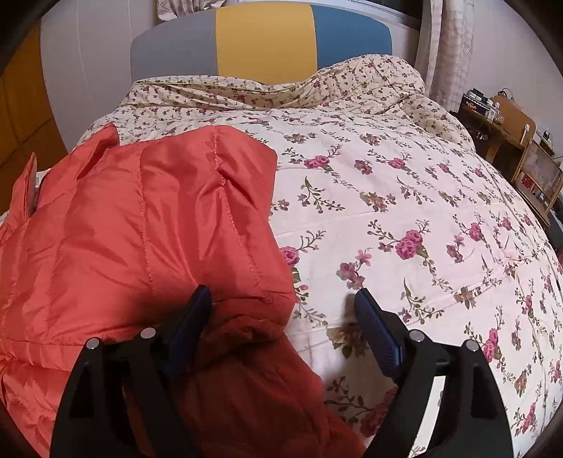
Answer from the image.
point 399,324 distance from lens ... 3.0 in
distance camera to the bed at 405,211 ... 6.6 in
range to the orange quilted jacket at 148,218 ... 4.4 in
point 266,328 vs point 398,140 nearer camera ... Point 266,328
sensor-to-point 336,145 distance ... 9.0 in
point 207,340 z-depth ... 3.6 in
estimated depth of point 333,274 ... 5.2 in
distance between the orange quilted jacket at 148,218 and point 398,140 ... 12.5 in
